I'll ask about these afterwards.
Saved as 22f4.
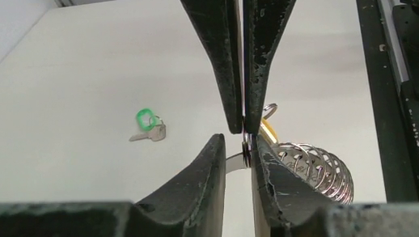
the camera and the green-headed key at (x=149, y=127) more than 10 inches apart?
yes
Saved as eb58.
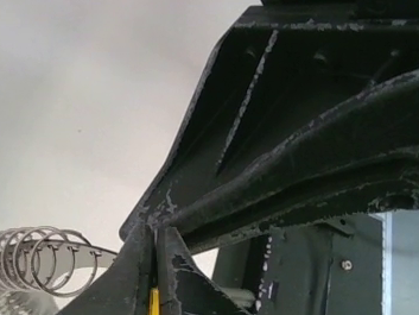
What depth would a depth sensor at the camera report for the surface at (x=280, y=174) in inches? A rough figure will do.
roughly 5 inches
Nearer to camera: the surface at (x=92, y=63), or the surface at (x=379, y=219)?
the surface at (x=92, y=63)
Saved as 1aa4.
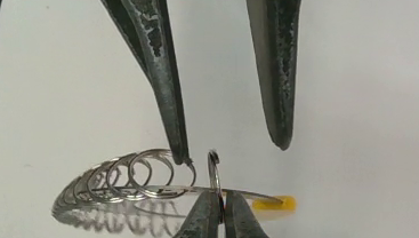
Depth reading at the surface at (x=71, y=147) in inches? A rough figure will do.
roughly 14 inches
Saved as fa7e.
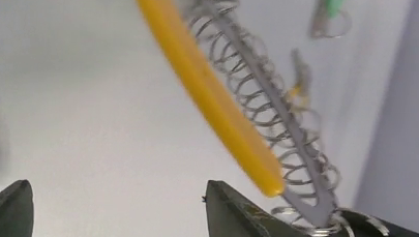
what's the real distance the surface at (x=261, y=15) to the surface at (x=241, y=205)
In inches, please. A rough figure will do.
roughly 8 inches
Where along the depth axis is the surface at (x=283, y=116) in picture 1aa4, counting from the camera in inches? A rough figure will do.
roughly 6 inches
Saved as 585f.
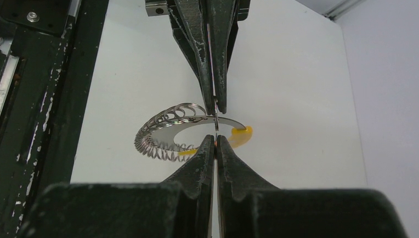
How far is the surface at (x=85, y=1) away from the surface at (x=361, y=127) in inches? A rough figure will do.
roughly 29 inches
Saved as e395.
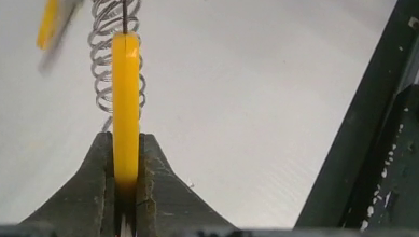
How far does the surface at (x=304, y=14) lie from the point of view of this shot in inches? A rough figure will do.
roughly 16 inches
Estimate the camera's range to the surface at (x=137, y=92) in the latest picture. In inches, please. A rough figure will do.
roughly 4 inches
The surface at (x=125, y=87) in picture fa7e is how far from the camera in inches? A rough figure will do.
roughly 8 inches
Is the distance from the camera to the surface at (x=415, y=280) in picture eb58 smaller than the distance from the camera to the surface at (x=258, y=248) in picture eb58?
no
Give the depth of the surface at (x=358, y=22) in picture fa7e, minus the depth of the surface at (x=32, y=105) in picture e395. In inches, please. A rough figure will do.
9 inches
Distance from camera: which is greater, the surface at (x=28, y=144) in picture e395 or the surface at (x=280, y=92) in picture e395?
the surface at (x=280, y=92) in picture e395
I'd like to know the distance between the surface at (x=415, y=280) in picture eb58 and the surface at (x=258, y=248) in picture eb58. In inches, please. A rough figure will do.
roughly 7 inches
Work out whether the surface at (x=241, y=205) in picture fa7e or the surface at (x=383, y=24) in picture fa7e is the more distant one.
the surface at (x=383, y=24) in picture fa7e
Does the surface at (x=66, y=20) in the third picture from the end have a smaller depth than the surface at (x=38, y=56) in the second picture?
yes
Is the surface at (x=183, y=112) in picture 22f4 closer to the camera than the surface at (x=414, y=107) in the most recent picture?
no
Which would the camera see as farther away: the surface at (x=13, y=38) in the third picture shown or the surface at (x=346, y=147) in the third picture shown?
the surface at (x=346, y=147) in the third picture shown
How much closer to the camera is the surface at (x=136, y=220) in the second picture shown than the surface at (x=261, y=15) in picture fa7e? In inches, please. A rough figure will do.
5 inches
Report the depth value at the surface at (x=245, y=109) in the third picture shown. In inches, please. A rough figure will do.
roughly 17 inches
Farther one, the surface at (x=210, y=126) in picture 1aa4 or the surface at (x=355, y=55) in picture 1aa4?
the surface at (x=355, y=55) in picture 1aa4
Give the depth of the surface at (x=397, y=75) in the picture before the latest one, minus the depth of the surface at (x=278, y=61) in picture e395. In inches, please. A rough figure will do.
9 inches
